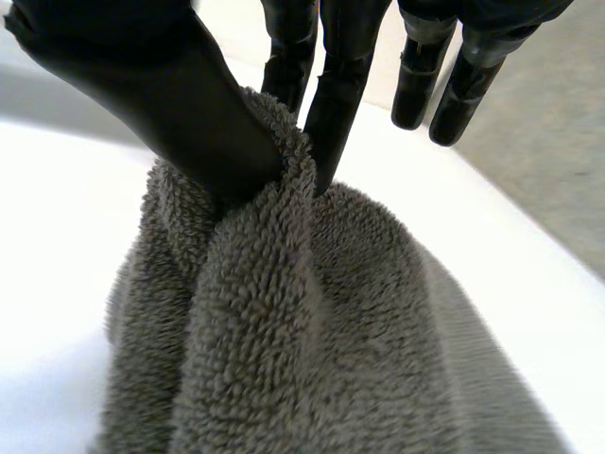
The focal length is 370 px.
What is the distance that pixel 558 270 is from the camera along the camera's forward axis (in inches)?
20.26

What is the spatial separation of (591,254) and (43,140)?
29.87 inches

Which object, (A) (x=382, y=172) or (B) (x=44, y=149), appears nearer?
(B) (x=44, y=149)

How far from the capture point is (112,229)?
35.7 centimetres

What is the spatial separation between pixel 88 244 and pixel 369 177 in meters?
0.358

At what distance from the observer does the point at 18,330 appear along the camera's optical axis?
26.6 cm

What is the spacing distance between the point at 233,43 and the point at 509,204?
60.0cm

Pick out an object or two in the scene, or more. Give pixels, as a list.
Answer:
- towel (284, 322)

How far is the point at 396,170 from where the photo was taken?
56.8 cm

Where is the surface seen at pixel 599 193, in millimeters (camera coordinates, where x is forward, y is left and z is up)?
(559, -455, 46)

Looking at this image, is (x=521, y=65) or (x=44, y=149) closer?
(x=44, y=149)

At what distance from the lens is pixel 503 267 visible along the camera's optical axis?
47.1 centimetres

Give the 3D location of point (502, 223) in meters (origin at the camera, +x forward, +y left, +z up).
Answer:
(0.562, -0.309, 0.000)

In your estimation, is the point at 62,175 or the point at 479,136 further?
the point at 479,136

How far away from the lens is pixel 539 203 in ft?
2.067

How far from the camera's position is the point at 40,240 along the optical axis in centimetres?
32.5

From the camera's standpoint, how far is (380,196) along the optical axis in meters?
0.503

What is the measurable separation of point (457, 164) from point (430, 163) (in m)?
0.086
